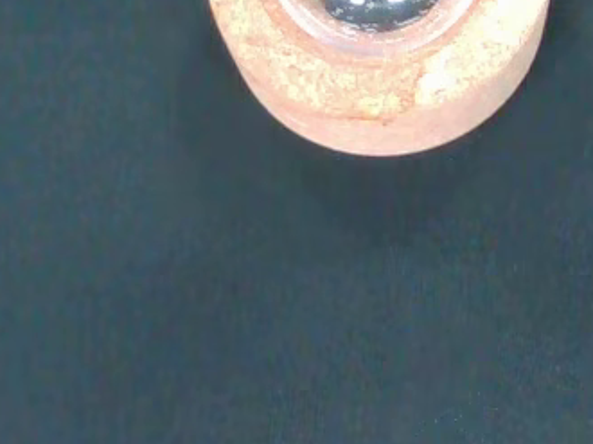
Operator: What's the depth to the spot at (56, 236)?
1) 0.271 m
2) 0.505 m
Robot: 1) 0.271 m
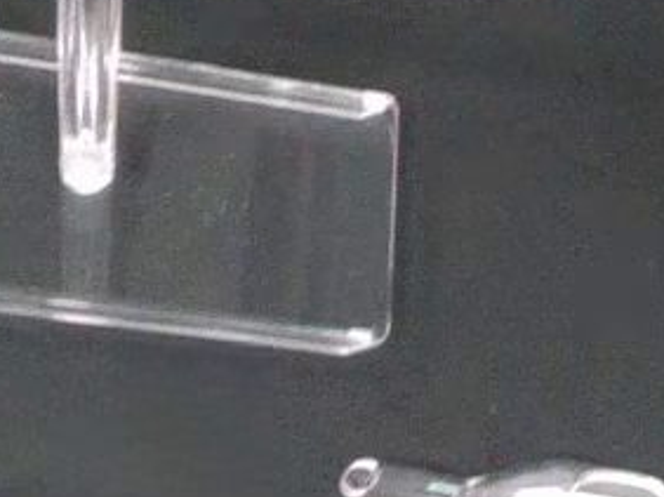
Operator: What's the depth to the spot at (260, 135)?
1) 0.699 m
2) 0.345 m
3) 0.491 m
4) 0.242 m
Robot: 3) 0.491 m
